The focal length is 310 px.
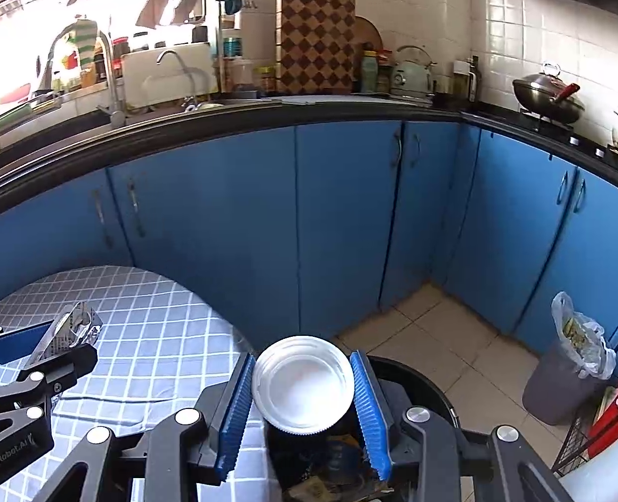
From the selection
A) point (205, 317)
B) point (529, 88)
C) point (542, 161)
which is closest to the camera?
point (205, 317)

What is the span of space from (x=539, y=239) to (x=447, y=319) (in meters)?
0.51

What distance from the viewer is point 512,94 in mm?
1111

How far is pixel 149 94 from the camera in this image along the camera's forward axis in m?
0.74

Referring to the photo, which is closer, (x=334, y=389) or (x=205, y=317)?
(x=334, y=389)

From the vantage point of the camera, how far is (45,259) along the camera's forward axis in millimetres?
388

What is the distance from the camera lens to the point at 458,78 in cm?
115.4

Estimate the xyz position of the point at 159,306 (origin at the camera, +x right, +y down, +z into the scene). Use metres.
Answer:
(-0.182, 0.064, 0.336)

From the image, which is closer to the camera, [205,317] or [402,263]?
[205,317]

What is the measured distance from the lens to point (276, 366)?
4.81 inches

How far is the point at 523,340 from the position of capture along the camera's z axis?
37.96 inches

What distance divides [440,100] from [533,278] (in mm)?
866

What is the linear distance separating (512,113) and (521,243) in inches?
28.99

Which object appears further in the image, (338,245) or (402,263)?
(402,263)

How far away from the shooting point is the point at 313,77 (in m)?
0.97

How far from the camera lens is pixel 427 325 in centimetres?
112.8

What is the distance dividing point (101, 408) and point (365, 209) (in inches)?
30.33

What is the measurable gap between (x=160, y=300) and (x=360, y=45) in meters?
1.32

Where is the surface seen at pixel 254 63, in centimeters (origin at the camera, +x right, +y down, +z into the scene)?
(-18.1, -65.2, 90.3)

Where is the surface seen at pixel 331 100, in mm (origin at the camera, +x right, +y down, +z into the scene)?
(54, -356, 661)

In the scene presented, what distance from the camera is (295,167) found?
0.65m

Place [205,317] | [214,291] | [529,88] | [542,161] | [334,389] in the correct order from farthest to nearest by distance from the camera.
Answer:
[529,88] > [542,161] > [214,291] > [205,317] > [334,389]

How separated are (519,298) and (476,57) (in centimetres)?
117.0
